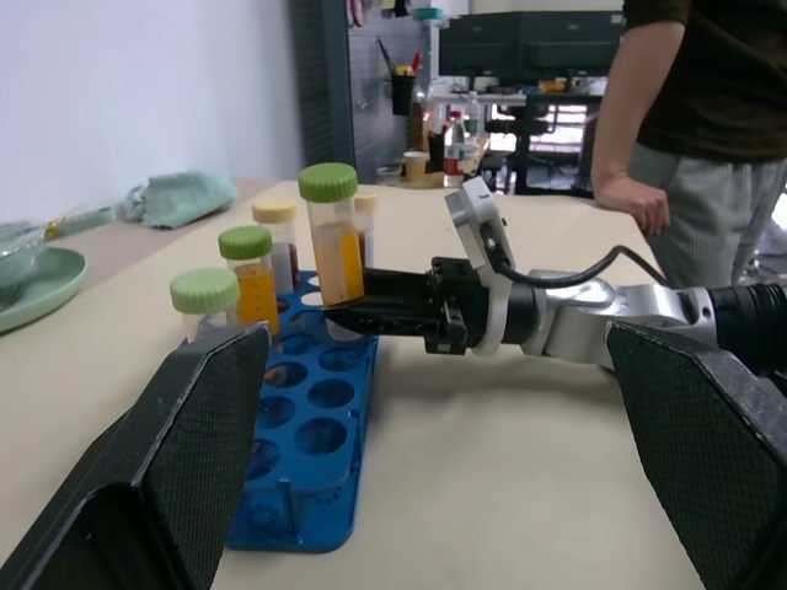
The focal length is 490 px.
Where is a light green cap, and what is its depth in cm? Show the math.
Location: (201, 291)
Opposite edges: (172, 295), (239, 287)
Size in the image = sqrt((239 - 172)**2 + (295 - 287)**2) = 67 px
True size ~ 3.3 cm
Distance = focal length * true size / size in the image = 490 * 3.3 / 67 = 24.1 cm
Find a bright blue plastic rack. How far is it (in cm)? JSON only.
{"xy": [308, 381], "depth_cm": 29.0}
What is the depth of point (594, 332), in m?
0.330
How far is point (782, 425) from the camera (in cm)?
6.1
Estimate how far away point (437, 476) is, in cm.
29.3
